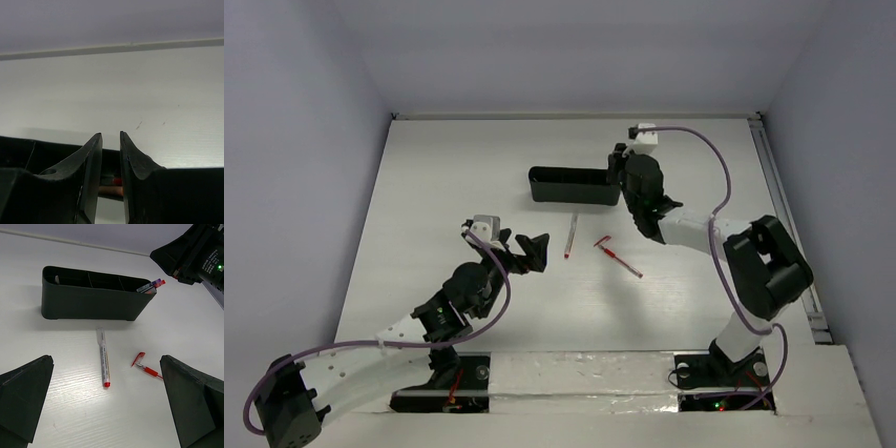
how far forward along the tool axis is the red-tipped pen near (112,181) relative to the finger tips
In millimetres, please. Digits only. 15
